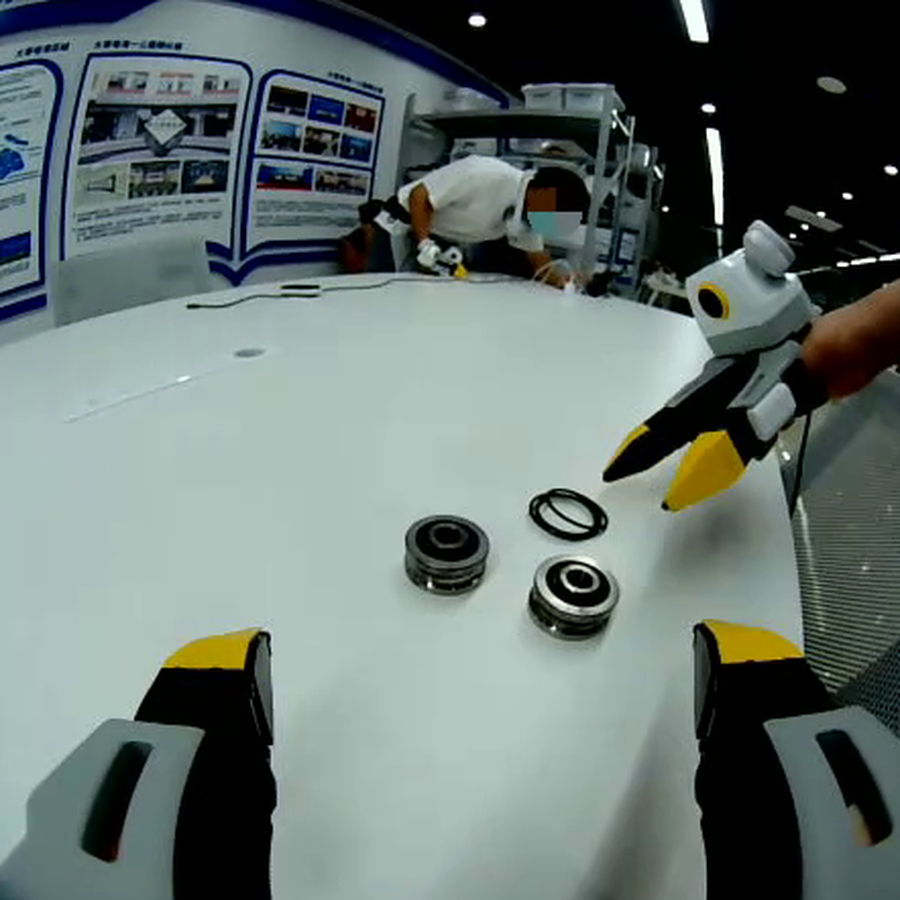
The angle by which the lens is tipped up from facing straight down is 61 degrees.
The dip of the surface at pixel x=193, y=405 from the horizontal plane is 0 degrees.
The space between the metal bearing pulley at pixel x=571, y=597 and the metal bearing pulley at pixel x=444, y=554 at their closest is 2.4 cm.
